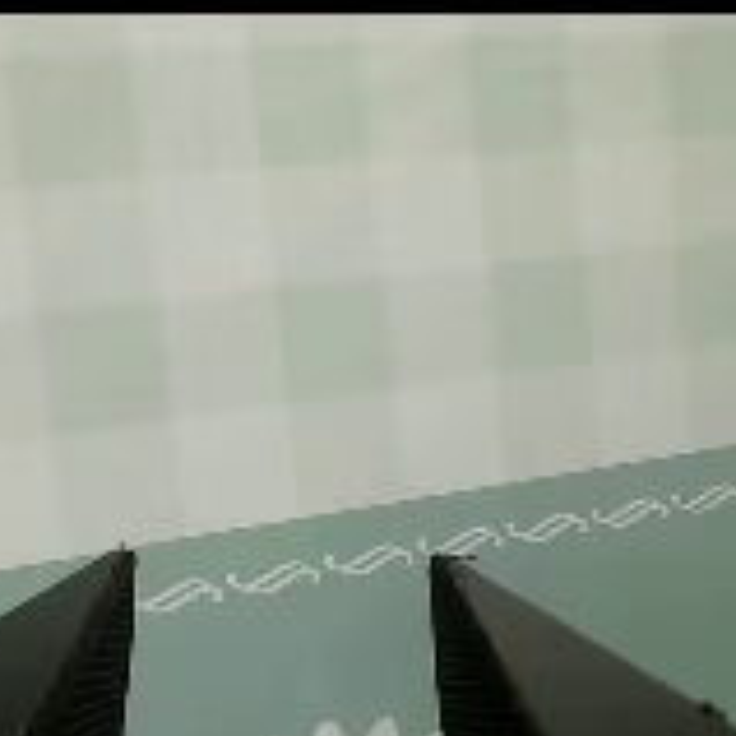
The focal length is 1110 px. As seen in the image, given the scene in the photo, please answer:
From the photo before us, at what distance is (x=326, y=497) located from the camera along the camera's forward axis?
36.9cm

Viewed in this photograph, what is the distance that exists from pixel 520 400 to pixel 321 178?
0.342 ft

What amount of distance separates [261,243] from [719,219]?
0.577 feet

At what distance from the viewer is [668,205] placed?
16.32 inches

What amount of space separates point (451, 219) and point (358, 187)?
3.5cm

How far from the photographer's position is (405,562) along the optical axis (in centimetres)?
37.9

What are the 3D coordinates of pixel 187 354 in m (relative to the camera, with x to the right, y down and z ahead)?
(-0.057, -0.004, 0.352)

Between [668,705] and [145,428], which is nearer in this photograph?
[668,705]

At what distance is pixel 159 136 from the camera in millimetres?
348

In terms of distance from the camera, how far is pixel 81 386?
1.115 feet

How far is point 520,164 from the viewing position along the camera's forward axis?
39.3 cm

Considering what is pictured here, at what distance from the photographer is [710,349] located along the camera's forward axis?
42.2 centimetres

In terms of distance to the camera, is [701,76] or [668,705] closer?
[668,705]

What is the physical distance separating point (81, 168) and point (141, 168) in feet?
0.06

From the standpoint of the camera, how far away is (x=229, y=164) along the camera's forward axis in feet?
1.17

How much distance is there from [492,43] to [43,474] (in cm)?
20.8

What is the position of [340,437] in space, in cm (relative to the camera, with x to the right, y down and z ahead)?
(-0.9, 2.3, 37.0)

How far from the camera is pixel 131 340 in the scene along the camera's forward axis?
0.34 metres

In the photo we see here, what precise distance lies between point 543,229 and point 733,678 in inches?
7.35

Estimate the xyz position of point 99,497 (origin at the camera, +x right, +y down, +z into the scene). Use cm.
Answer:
(-8.4, 4.0, 34.2)
